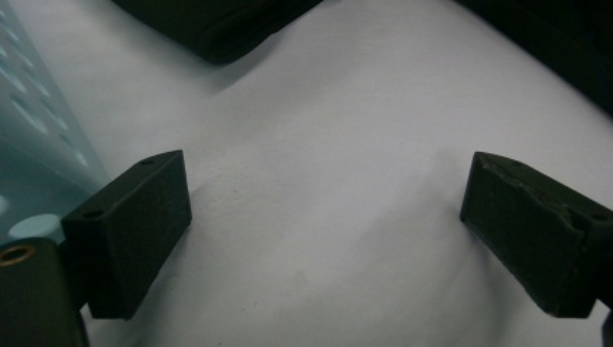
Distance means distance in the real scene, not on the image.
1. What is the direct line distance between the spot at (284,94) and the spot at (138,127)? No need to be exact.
around 6 centimeters
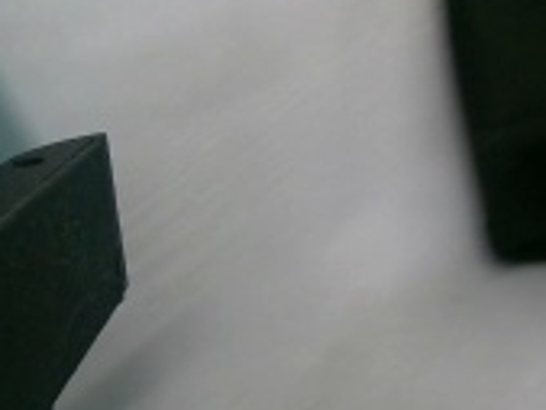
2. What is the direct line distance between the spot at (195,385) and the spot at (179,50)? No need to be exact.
around 7 centimeters
